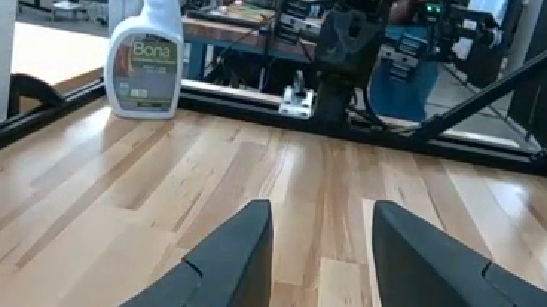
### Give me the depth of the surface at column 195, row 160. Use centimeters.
Around 60.0 cm

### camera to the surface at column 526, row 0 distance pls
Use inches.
Around 181.5 in

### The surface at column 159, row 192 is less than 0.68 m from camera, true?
Yes

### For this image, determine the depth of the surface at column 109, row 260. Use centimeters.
Around 39.3 cm

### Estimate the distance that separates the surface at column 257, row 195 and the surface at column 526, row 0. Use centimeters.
Around 502.7 cm

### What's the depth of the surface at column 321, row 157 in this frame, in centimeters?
Around 67.4 cm

